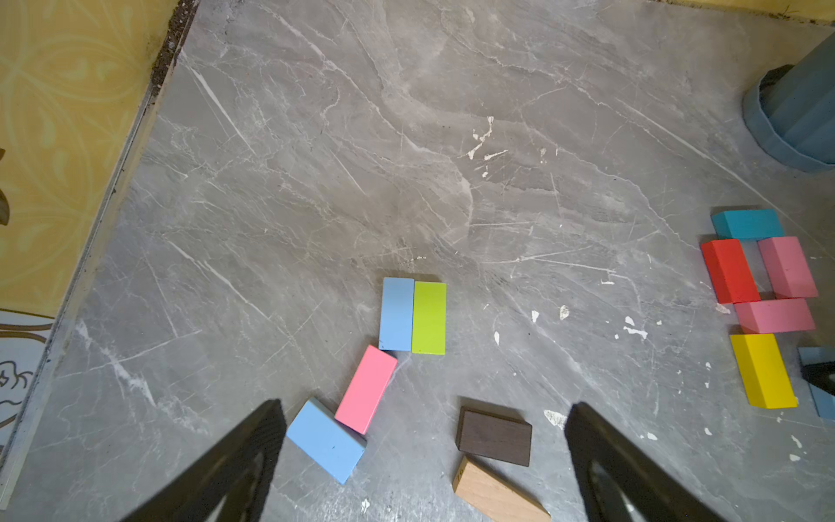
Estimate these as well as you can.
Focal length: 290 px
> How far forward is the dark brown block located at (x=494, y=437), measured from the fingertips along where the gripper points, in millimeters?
89mm.
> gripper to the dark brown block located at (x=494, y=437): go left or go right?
Right.
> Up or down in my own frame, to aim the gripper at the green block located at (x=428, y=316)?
Down.
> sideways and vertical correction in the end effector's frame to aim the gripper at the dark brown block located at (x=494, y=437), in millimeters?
62mm to the right, 149mm down.
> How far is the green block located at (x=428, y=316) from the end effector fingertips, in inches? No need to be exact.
7in.
